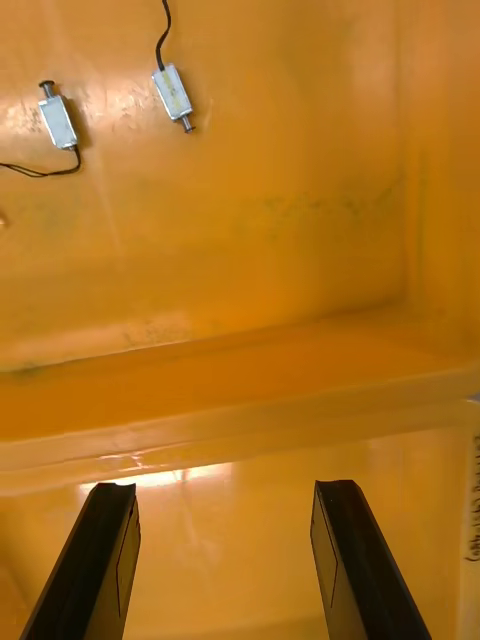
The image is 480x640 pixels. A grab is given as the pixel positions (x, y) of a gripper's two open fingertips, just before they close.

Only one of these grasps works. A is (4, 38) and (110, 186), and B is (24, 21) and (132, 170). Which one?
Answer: A

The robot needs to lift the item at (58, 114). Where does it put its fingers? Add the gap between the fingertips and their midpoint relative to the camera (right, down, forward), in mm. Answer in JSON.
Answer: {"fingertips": [[28, 122], [96, 108]], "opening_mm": 34, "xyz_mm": [-80, -92, 184]}

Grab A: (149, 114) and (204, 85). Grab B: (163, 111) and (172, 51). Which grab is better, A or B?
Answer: A

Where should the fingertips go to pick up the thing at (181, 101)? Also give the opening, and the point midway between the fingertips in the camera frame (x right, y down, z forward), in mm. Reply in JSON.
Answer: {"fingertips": [[145, 116], [208, 83]], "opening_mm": 33, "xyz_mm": [-25, -98, 182]}

